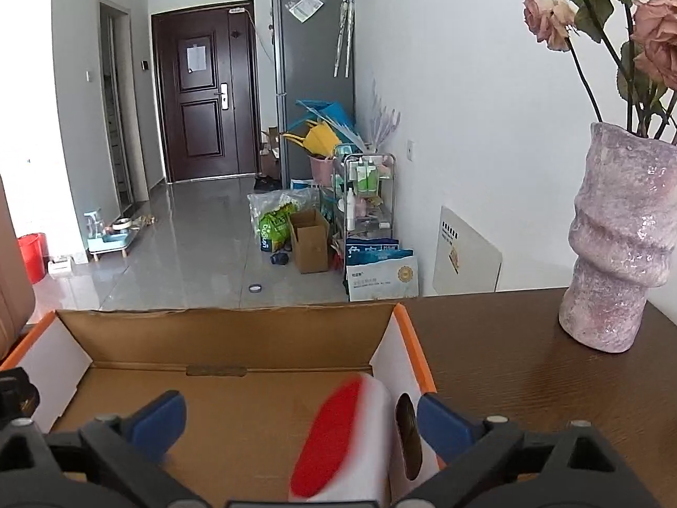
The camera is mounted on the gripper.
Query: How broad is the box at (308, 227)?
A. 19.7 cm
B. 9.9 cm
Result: A
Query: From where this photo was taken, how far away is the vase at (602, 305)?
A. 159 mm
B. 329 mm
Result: B
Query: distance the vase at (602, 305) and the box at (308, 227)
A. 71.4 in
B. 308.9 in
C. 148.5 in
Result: A
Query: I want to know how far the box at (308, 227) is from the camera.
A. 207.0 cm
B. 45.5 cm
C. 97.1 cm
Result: A
